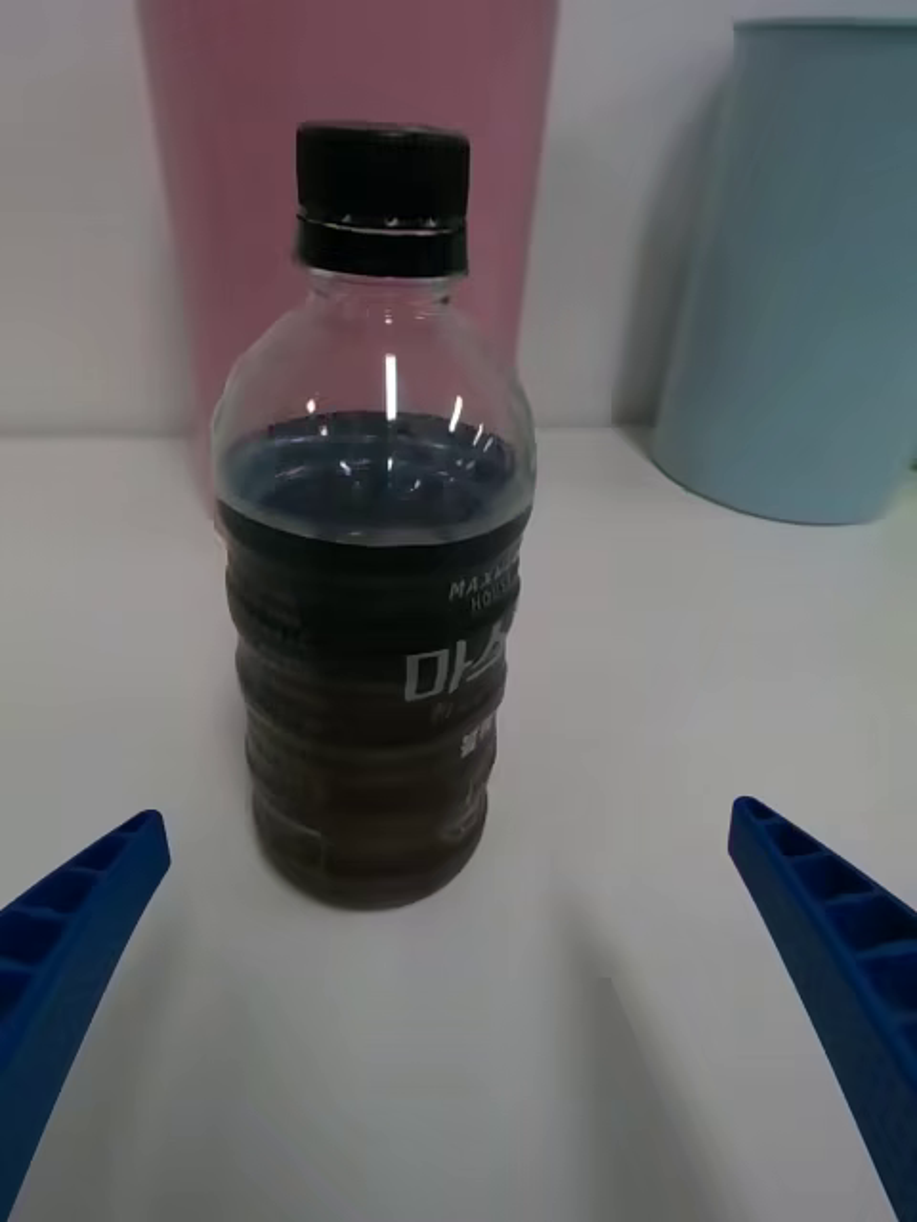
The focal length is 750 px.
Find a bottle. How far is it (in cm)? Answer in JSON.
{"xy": [373, 552], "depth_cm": 13.7}
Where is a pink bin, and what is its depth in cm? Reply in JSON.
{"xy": [234, 153], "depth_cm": 24.8}
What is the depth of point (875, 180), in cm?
31.9
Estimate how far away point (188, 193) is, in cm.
26.8
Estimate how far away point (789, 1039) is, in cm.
17.8
